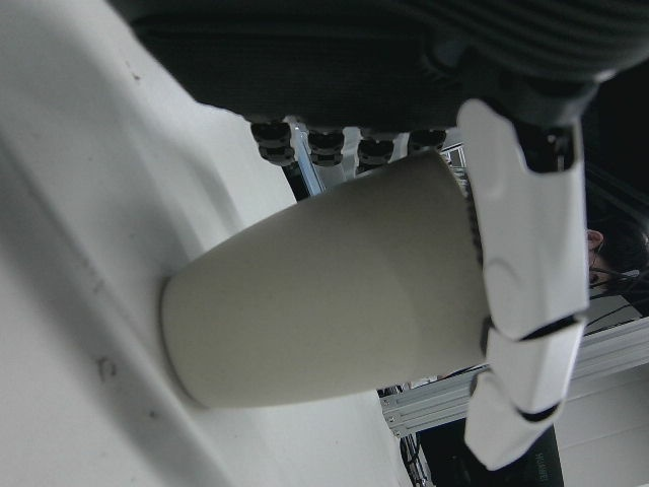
The distance between the lens and pixel (340, 201) is 13.7 cm.
The distance between the lens and pixel (359, 49) is 8.0 cm.
The distance between the lens and pixel (225, 283) is 14.6 cm.
The distance between the lens and pixel (39, 432) is 9.7 cm.
The distance between the lens and pixel (316, 240) is 13.2 cm.
The distance between the lens and pixel (301, 225) is 13.8 cm.
The range from the camera to pixel (525, 367) is 8.7 cm.
Between pixel (525, 367) and pixel (316, 240), the distance is 6.5 cm.
